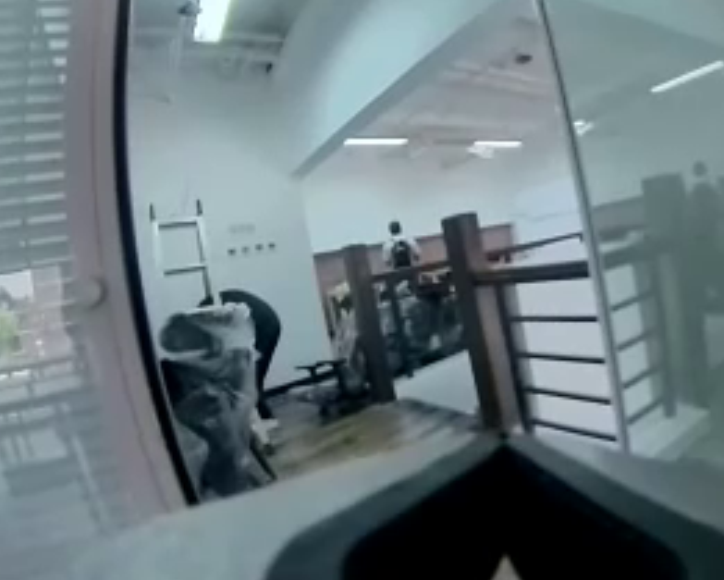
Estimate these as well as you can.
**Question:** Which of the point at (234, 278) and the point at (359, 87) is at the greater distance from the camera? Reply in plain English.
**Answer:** From the camera's viewpoint, the farther of the point at (234, 278) and the point at (359, 87) is the point at (234, 278).

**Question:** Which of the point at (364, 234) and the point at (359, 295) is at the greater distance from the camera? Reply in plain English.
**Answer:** From the camera's viewpoint, the farther of the point at (364, 234) and the point at (359, 295) is the point at (364, 234).

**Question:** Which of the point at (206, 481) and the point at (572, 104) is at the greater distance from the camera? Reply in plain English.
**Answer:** From the camera's viewpoint, the farther of the point at (206, 481) and the point at (572, 104) is the point at (206, 481).

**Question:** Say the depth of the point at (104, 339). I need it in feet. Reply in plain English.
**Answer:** The point at (104, 339) sits 1.4 feet from the camera.

